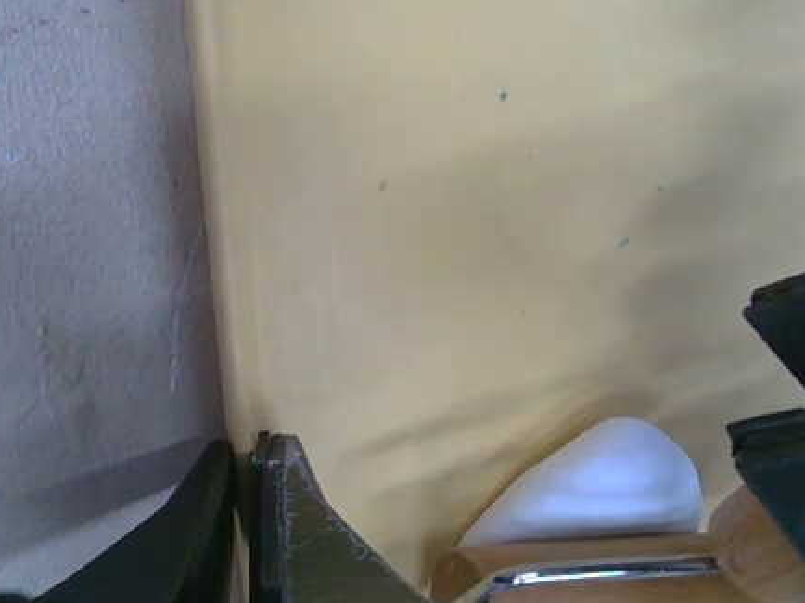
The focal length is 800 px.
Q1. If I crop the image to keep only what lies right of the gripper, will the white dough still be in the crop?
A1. yes

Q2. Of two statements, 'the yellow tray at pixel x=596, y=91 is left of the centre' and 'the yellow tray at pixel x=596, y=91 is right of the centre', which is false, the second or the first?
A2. the first

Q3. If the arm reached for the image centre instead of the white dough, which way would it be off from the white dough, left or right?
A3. left

